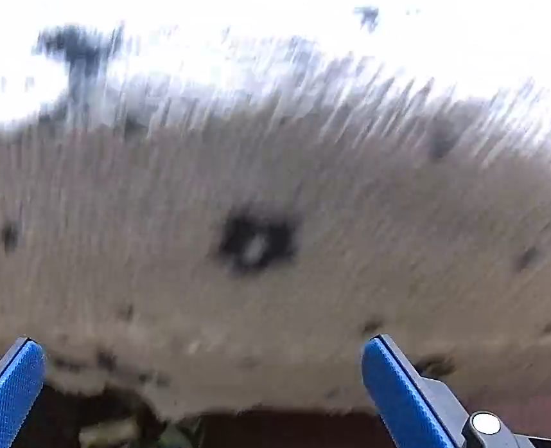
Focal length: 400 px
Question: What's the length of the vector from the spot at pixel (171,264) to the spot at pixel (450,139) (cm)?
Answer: Around 11.9 centimeters, point to point.

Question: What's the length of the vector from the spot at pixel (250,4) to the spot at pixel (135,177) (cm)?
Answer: Around 11.5 centimeters, point to point.

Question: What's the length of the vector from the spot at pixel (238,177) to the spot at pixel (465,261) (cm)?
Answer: Around 9.6 centimeters, point to point.

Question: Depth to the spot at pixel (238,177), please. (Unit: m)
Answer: 0.141 meters from the camera.

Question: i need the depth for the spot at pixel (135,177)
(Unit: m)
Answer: Around 0.139 meters.

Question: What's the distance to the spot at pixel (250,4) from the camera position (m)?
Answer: Looks like 0.184 meters.

